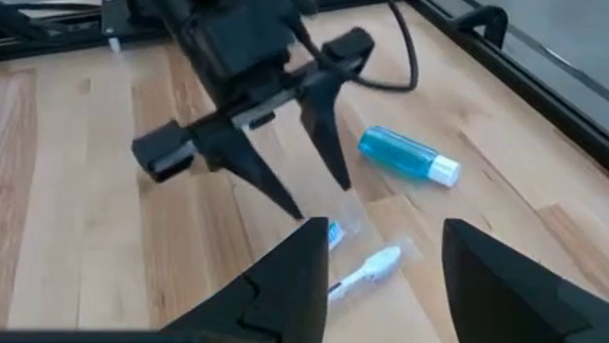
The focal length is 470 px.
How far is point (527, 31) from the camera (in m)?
2.668
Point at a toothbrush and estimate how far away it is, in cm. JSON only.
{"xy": [378, 268], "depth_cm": 32.7}
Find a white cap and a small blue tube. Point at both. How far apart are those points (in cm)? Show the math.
White cap: at (446, 168), depth: about 40.1 cm
Small blue tube: at (385, 146), depth: about 42.5 cm
Gap in the image plane: about 5.3 cm
Depth gap = 42.5 - 40.1 = 2.4 cm
Straight-line distance = sqrt(gap in the image plane^2 + depth gap^2) = sqrt(5.3^2 + 2.4^2) = 5.8 cm
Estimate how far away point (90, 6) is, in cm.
66.4
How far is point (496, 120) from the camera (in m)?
0.485
